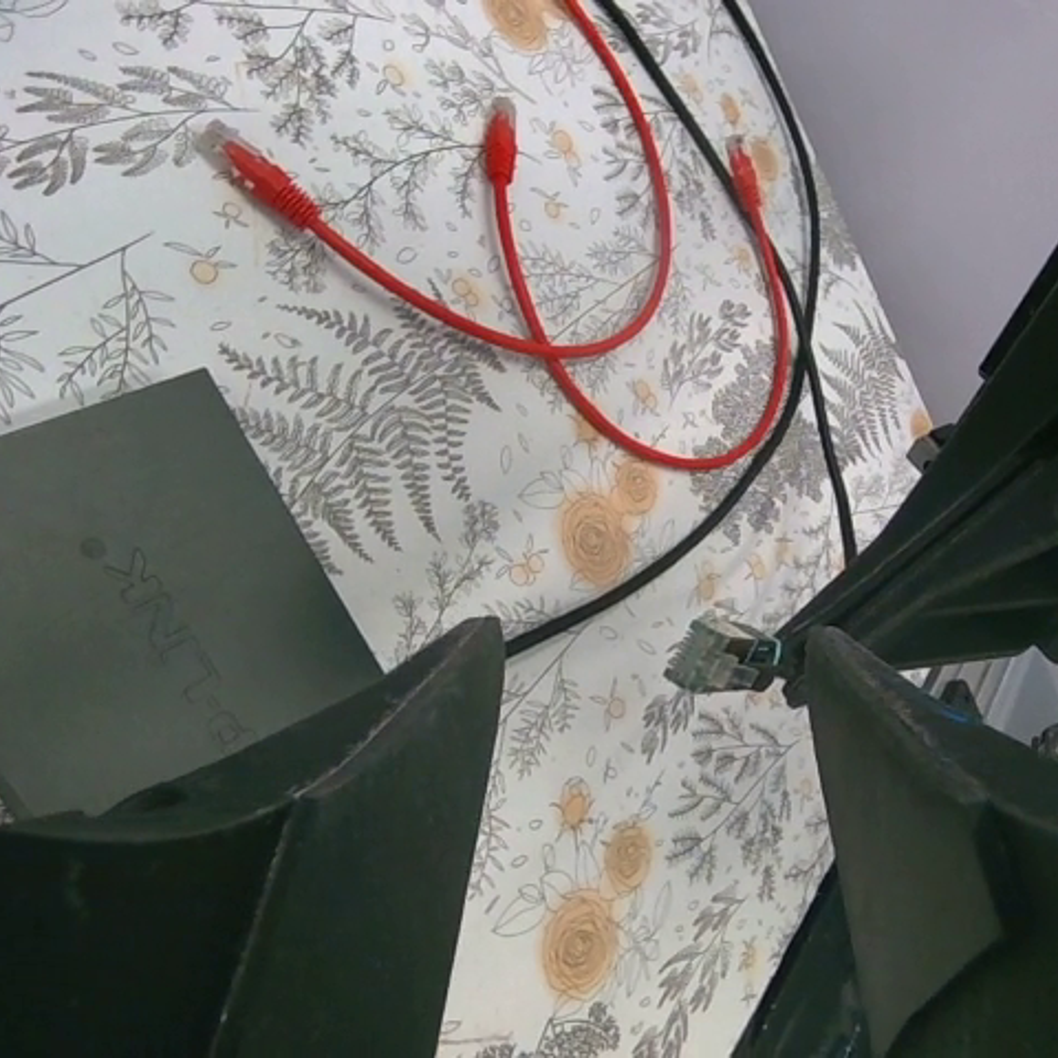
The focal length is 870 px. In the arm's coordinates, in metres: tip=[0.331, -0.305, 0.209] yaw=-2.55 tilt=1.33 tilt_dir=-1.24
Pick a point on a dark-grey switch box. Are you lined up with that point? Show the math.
Dark-grey switch box: at (159, 622)
Spot straight below the gripper: (227, 730)
Gap right in the picture ≈ -0.033 m
Gap up in the picture ≈ 0.025 m
Picture right, in the arm's axes = (cos(yaw), sin(yaw)) = (cos(-2.55), sin(-2.55)) = (-0.830, -0.558)
Picture up, in the arm's axes = (-sin(yaw), cos(yaw)) = (0.558, -0.830)
Move = gap right × picture right + gap up × picture up = -0.033 × (-0.830, -0.558) + 0.025 × (0.558, -0.830) = (0.041, -0.002) m
Target = tip + move = (0.331, -0.305) + (0.041, -0.002) = (0.372, -0.307) m
Length of the move = √(0.041² + (-0.002)²) = 0.041 m
Lined up (within 0.02 m)? 0.041 ≥ 0.02, so no
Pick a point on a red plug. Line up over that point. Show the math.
Red plug: at (503, 144)
Spot straight below the gripper: (227, 730)
Gap right in the picture ≈ 0.067 m
Gap up in the picture ≈ 0.267 m
Picture right, in the arm's axes = (cos(yaw), sin(yaw)) = (cos(-2.55), sin(-2.55)) = (-0.830, -0.558)
Picture up, in the arm's axes = (-sin(yaw), cos(yaw)) = (0.558, -0.830)
Move = gap right × picture right + gap up × picture up = 0.067 × (-0.830, -0.558) + 0.267 × (0.558, -0.830) = (0.093, -0.259) m
Target = tip + move = (0.331, -0.305) + (0.093, -0.259) = (0.424, -0.564) m
Length of the move = √(0.093² + (-0.259)²) = 0.275 m
Lined up already (within 0.02 m)? 0.275 ≥ 0.02, so no
